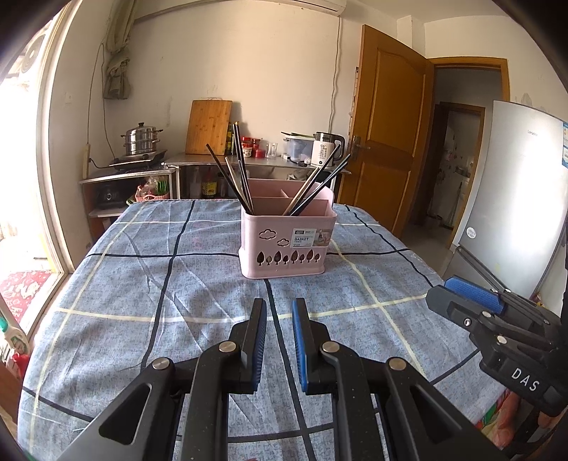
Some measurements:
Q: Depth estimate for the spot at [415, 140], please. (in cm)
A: Around 142.1 centimetres.
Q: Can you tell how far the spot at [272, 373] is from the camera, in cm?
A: Around 21.2 centimetres.
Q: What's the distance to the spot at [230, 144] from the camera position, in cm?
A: Around 148.7 centimetres.
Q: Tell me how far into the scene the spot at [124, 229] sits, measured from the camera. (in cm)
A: Around 42.9 centimetres.
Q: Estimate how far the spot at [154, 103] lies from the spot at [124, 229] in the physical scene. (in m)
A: Around 1.457 metres.
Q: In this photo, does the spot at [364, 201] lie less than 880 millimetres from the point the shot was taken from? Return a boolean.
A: False
